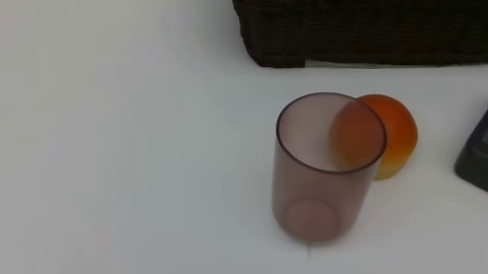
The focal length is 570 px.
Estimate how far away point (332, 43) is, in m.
0.500
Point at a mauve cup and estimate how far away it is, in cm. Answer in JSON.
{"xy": [321, 184], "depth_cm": 35.4}
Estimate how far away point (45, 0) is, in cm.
59.9
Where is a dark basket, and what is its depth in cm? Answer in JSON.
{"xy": [381, 9], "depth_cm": 46.1}
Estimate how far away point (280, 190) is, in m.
0.394
